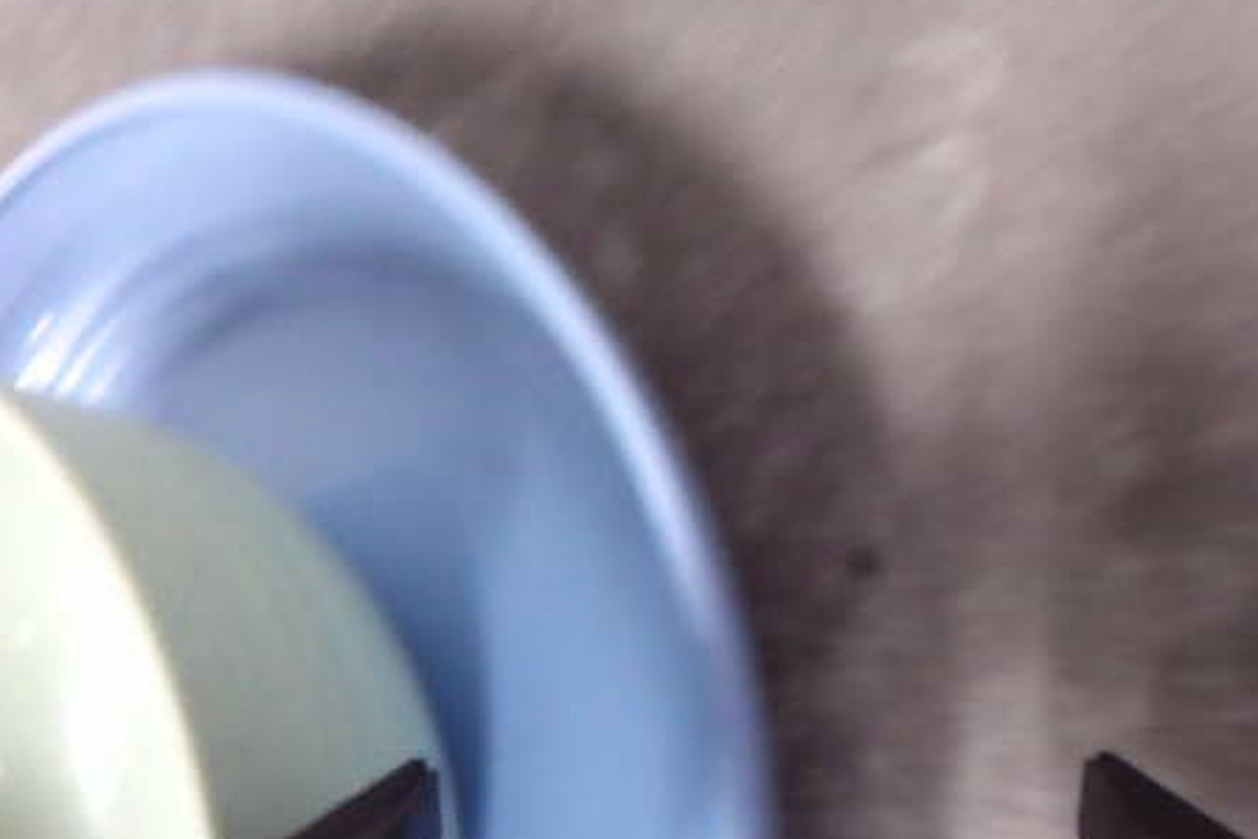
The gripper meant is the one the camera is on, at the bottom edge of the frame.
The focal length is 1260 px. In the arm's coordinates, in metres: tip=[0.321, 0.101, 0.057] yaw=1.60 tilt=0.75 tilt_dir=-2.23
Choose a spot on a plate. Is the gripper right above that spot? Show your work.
Plate: at (231, 259)
Spot straight below the gripper: (911, 767)
Gap right in the image ≈ -0.103 m
Gap up in the image ≈ 0.070 m
Image right, in the arm's axes = (cos(yaw), sin(yaw)) = (cos(1.60), sin(1.60)) = (-0.029, 1.000)
Image up, in the arm's axes = (-sin(yaw), cos(yaw)) = (-1.000, -0.029)
Move = gap right × image right + gap up × image up = -0.103 × (-0.029, 1.000) + 0.070 × (-1.000, -0.029) = (-0.067, -0.105) m
Goal = tip + move = (0.321, 0.101) + (-0.067, -0.105) = (0.254, -0.004) m
Distance to move = √((-0.067)² + (-0.105)²) = 0.125 m
Lined up (within 0.02 m)? 0.125 ≥ 0.02, so no
